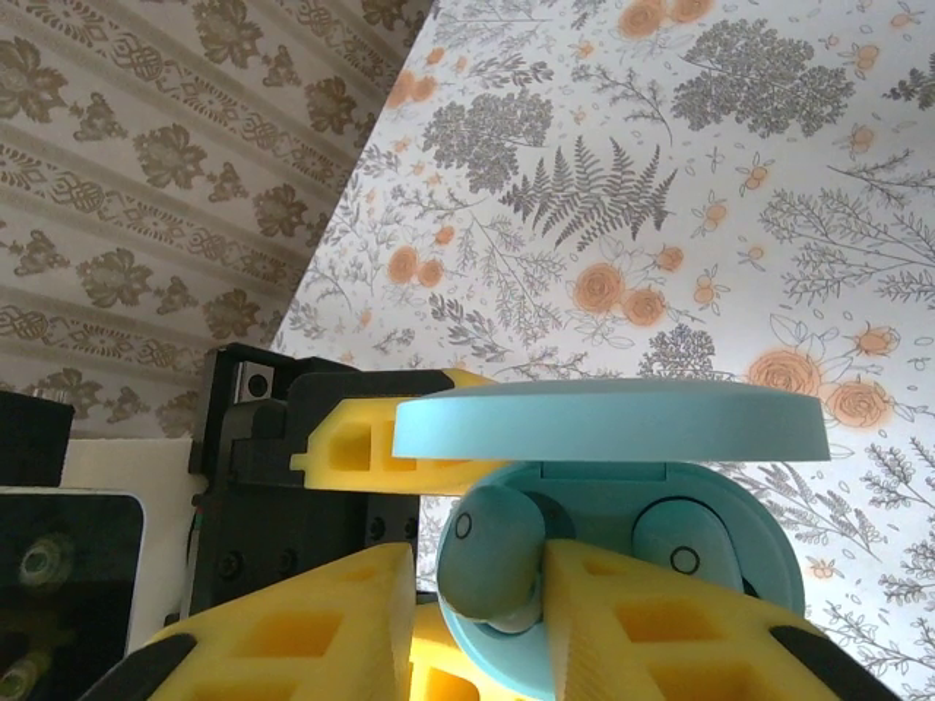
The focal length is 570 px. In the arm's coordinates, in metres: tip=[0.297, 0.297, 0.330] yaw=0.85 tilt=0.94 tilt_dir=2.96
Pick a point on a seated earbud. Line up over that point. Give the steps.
Seated earbud: at (494, 539)
Spot straight below the gripper: (479, 567)
Error right in the picture ~ 0.005 m
Error up in the picture ~ 0.005 m
Picture right, in the arm's axes = (cos(yaw), sin(yaw)) = (cos(0.85), sin(0.85)) = (0.660, 0.751)
Picture up, in the arm's axes = (-sin(yaw), cos(yaw)) = (-0.751, 0.660)
Move = error right * picture right + error up * picture up = 0.005 * (0.660, 0.751) + 0.005 * (-0.751, 0.660) = (0.000, 0.007) m
New position = tip + move = (0.297, 0.297) + (0.000, 0.007) = (0.297, 0.304) m
Distance to move = sqrt(0.000**2 + 0.007**2) = 0.007 m
Lined up to begin with (within 0.02 m)? 0.007 < 0.02, so yes
